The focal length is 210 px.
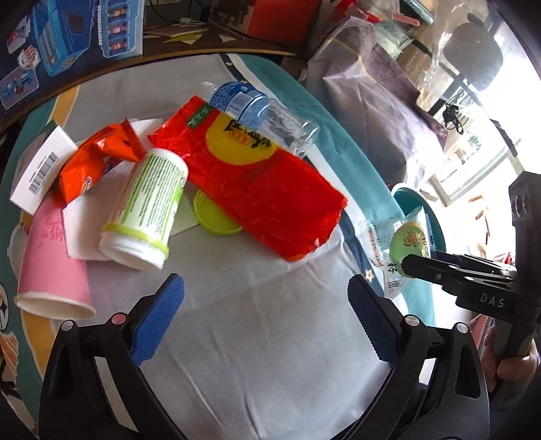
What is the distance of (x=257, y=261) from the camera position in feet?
0.588

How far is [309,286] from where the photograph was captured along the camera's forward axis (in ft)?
0.593

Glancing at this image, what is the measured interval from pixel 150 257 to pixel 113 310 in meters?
0.072

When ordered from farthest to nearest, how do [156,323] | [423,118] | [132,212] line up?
[423,118]
[132,212]
[156,323]

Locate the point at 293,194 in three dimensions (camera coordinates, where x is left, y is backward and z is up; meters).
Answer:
(-0.025, -0.177, 0.022)

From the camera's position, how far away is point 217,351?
13.6cm

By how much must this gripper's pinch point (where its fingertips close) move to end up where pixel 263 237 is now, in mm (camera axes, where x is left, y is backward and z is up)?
(0, -45, 19)

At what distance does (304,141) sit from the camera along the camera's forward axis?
195 mm

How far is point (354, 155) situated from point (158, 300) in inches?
12.32

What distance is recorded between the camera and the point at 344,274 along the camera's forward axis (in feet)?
0.643

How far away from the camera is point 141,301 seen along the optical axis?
0.077 meters

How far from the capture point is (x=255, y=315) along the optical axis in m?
0.158

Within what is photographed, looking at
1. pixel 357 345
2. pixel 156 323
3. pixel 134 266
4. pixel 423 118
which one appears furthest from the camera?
pixel 423 118

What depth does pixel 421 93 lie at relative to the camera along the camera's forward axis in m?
0.517

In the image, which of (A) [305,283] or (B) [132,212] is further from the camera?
(A) [305,283]

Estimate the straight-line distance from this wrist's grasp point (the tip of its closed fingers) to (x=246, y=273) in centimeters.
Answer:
4.5

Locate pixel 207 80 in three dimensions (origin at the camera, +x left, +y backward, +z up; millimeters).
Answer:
(98, -293, 242)

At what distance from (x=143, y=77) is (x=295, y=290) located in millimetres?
413

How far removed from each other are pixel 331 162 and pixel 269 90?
0.179 meters

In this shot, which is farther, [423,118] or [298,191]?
[423,118]

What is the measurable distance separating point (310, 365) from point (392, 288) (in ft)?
0.351

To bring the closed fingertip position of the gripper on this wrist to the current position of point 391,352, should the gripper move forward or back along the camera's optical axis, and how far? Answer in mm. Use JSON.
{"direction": "back", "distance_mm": 74}

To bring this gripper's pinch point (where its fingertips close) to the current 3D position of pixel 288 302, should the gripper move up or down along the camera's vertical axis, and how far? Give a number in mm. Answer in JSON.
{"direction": "down", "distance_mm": 37}

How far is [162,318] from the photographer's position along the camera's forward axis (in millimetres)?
79

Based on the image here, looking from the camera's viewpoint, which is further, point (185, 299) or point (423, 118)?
point (423, 118)

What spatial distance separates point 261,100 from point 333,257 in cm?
17.9

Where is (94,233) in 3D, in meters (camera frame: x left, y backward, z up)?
(0.136, -0.125, -0.011)
